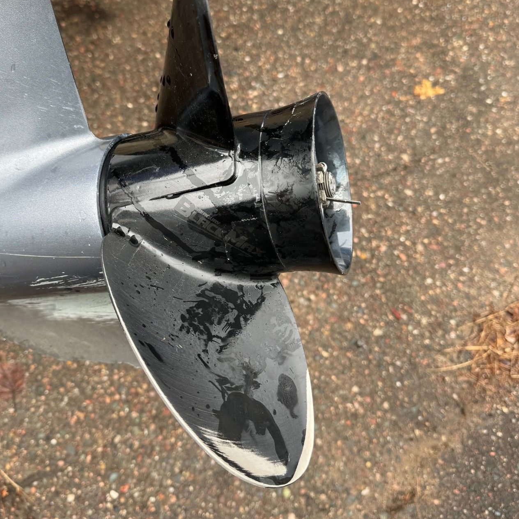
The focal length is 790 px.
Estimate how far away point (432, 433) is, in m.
0.853
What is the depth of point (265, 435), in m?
0.540
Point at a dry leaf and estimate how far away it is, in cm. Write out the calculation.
Location: (8, 380)
Edge pixels: (7, 362), (14, 409)
Size in pixels = sqrt((14 - 7)**2 + (409 - 362)**2) = 48 px
Real size ~ 4.8 cm
Distance from the camera = focal length * real size / size in pixels = 790 * 4.8 / 48 = 79.0 cm
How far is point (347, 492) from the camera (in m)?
0.825
